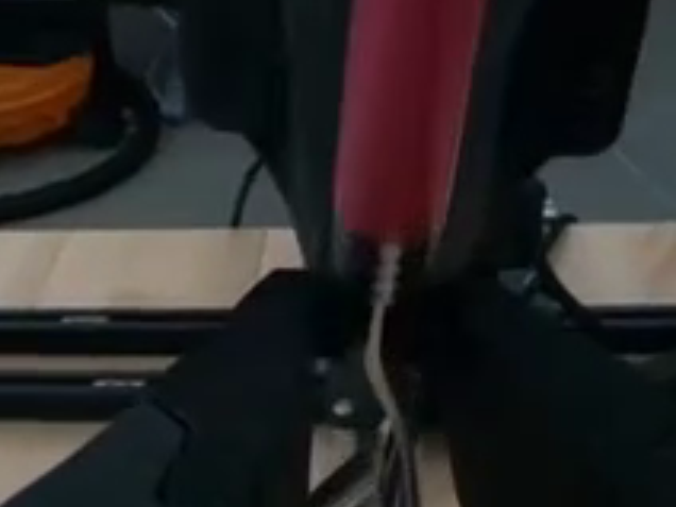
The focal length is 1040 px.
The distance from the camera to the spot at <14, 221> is 231 cm.
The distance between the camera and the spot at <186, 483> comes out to 6 cm.
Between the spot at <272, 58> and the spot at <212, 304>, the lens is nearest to the spot at <272, 58>.
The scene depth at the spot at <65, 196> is 232 cm.
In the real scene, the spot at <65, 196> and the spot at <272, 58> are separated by 225 cm, point to point.
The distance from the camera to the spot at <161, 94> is 266 cm.
